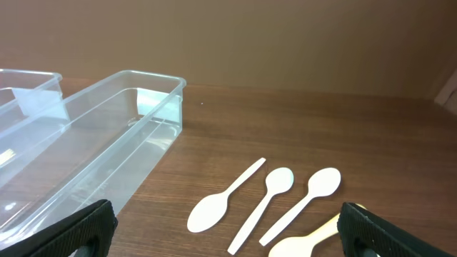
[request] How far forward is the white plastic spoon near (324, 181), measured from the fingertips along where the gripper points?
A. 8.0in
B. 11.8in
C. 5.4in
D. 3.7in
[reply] A
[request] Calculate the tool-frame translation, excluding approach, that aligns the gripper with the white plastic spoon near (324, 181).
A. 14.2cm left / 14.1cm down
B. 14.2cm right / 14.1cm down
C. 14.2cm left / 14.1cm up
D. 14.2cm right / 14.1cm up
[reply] B
